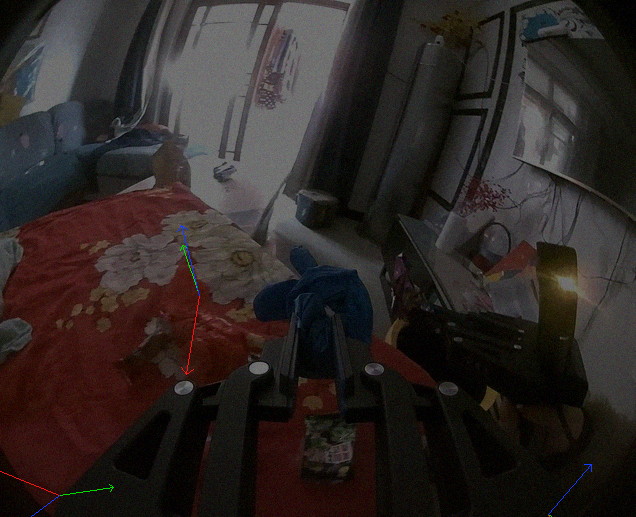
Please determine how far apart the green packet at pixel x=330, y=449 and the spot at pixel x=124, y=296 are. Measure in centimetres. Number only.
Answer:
30.3
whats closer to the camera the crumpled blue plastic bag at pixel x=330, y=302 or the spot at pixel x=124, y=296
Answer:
crumpled blue plastic bag at pixel x=330, y=302
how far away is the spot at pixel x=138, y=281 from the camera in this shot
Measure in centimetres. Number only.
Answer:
27.6
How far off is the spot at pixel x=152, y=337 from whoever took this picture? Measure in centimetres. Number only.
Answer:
20.1
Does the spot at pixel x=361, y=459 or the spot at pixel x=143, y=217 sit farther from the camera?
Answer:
spot at pixel x=143, y=217
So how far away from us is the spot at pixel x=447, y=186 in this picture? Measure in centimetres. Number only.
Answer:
155.8
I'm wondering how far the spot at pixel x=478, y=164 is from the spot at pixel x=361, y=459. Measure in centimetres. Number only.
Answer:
160.2
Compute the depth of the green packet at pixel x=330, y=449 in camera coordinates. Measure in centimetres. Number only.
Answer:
16.7
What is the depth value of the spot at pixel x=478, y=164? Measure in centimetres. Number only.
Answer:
118.5
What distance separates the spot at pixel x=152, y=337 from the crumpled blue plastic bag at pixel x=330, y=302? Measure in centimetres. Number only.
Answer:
19.5
